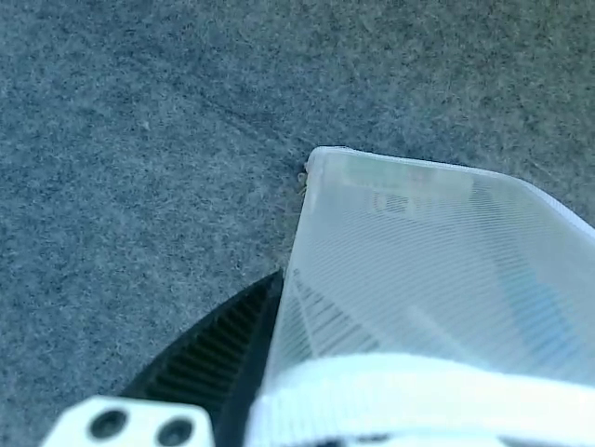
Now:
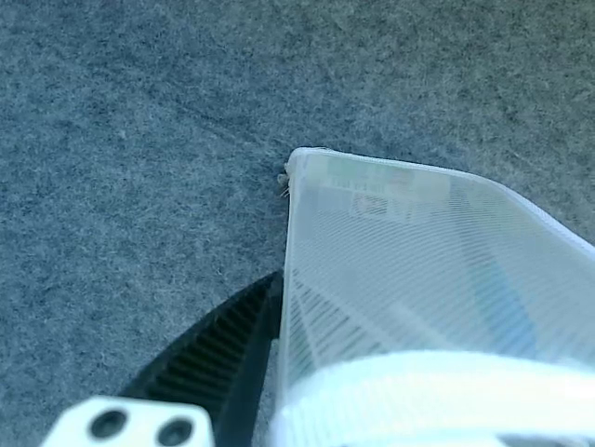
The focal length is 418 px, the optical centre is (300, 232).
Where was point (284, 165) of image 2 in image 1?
[305, 163]
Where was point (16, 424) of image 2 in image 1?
[27, 409]
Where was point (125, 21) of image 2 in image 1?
[153, 12]
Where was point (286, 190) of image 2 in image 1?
[305, 188]
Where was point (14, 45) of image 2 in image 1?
[40, 30]
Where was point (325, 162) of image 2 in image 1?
[345, 161]
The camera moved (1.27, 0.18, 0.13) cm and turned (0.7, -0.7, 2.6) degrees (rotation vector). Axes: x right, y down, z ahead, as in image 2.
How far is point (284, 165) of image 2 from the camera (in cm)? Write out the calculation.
In image 1: (305, 163)
Lens distortion: small
Corrected for the turn = (305, 163) rotated by (-0.7, 0.7, -2.6) degrees = (307, 168)
Parallax in x = 307 - 284 = 23 px
Pixels from centre = 307 - 300 = 7 px
Depth = (focal length · move right - pixels from centre · move ahead) / parallax = (418 · 1.27 - 7 · 0.13) / 23 = (530.86 - 0.91) / 23 = 529.95 / 23 = 23.0 cm
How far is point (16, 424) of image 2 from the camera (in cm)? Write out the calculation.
In image 1: (27, 409)
Lens distortion: small
Corrected for the turn = (27, 409) rotated by (-0.7, 0.7, -2.6) degrees = (41, 426)
Parallax in x = 41 - 16 = 25 px
Pixels from centre = 41 - 300 = -259 px
Depth = (focal length · move right - pixels from centre · move ahead) / parallax = (418 · 1.27 - (-259) · 0.13) / 25 = (530.86 - (-33.67)) / 25 = 564.53 / 25 = 22.6 cm
